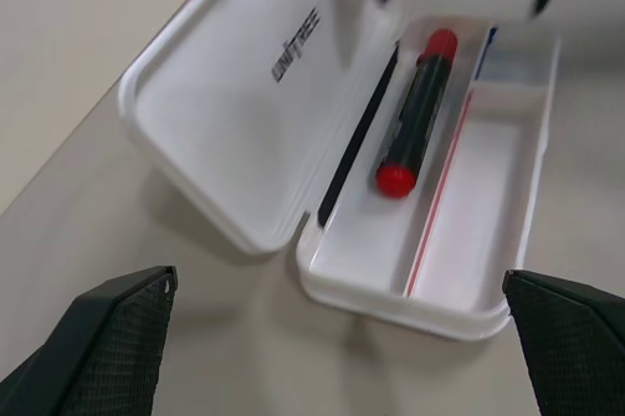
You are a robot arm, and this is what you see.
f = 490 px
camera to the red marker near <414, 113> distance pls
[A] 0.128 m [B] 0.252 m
B
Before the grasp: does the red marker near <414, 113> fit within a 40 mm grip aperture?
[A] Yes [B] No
A
